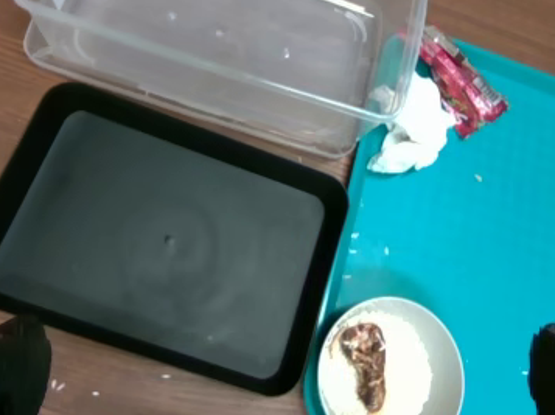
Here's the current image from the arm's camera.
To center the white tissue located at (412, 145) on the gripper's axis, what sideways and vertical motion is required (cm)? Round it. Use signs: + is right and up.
[11, -12]
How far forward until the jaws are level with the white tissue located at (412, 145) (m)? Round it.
0.36
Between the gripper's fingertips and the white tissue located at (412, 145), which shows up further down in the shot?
the gripper's fingertips
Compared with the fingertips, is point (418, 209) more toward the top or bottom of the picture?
top
